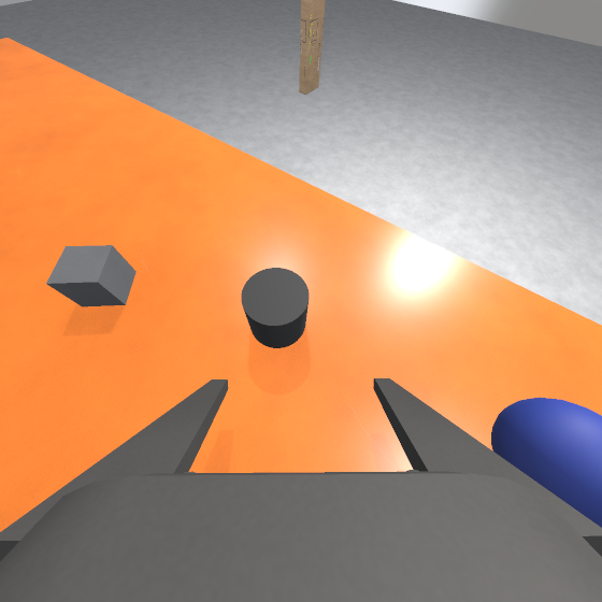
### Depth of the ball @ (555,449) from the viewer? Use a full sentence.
From the viewpoint of this photo, the ball @ (555,449) is 8.5cm away.

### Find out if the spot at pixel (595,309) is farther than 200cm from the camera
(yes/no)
no

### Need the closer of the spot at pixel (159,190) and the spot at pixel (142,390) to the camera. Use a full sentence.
Comparing the spot at pixel (159,190) and the spot at pixel (142,390), the smaller distance from the camera belongs to the spot at pixel (142,390).

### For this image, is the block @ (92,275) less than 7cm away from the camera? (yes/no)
no

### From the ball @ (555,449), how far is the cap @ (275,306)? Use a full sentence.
Measured point to point, the ball @ (555,449) and the cap @ (275,306) are 11.4cm apart.

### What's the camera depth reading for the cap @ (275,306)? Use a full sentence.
The photo places the cap @ (275,306) at a depth of 11.4cm.

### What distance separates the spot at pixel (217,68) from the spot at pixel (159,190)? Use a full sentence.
Between the spot at pixel (217,68) and the spot at pixel (159,190), the distance is 239.1cm.

